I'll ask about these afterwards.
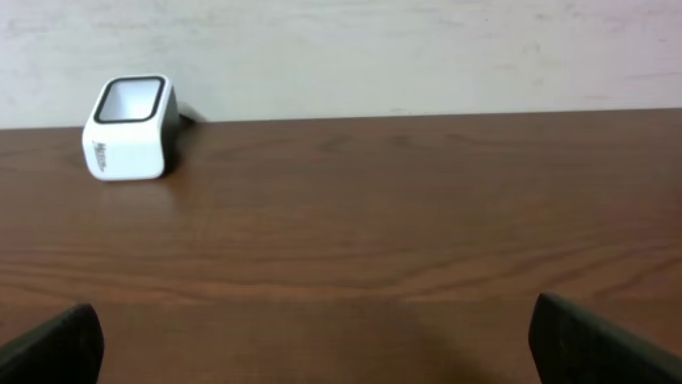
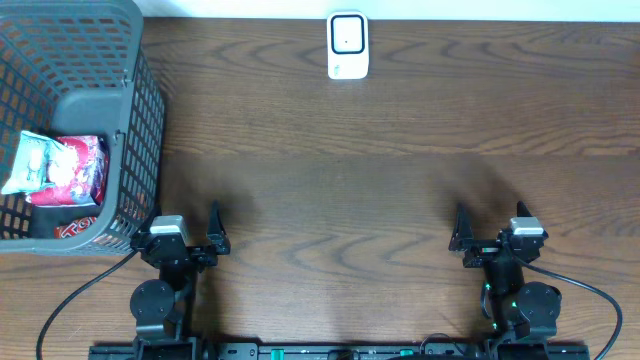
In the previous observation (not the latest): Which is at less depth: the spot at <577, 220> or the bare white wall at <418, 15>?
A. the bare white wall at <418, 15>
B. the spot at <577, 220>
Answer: B. the spot at <577, 220>
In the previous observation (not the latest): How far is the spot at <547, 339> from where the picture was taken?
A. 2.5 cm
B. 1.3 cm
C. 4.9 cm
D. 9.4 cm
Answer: D. 9.4 cm
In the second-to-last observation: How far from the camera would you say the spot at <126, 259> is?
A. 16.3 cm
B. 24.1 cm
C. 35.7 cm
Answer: C. 35.7 cm
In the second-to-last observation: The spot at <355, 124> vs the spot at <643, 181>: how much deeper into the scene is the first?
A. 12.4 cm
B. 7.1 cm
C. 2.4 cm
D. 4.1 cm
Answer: A. 12.4 cm
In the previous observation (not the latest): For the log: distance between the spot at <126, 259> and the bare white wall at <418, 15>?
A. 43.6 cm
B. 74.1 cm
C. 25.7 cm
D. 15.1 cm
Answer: A. 43.6 cm
